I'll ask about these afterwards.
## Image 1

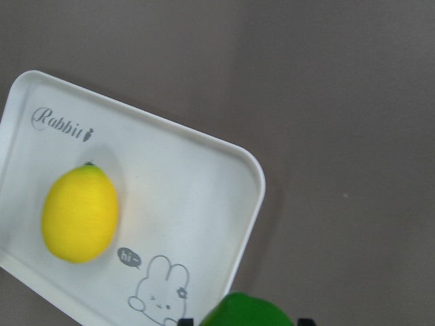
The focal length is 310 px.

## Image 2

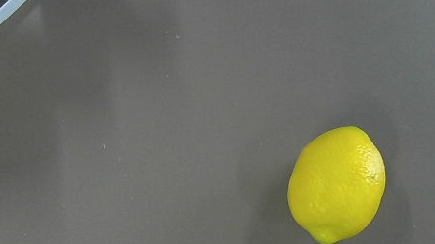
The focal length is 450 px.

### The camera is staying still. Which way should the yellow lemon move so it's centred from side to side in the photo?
left

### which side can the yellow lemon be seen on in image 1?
left

